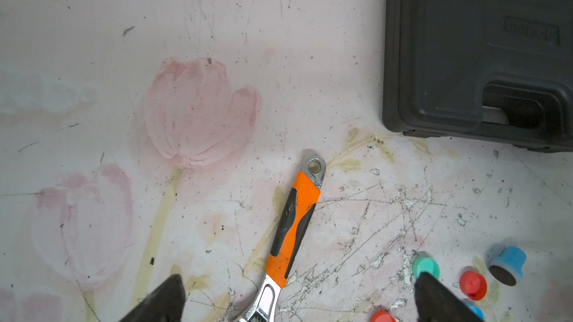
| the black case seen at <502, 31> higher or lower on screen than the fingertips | higher |
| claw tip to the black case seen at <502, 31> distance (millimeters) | 275 |
